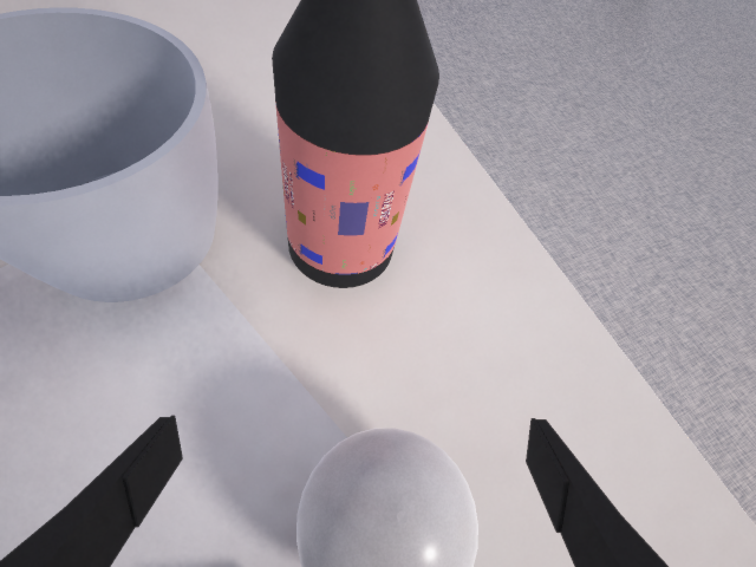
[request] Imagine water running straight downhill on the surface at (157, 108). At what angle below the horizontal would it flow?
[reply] 82°
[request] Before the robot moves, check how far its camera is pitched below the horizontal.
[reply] 58°
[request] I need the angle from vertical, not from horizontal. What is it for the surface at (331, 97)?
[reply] 30°
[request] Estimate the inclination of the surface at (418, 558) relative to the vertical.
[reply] 67°
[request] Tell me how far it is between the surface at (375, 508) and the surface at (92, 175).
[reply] 0.25m
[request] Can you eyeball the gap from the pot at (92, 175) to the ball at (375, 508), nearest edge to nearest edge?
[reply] 0.12m
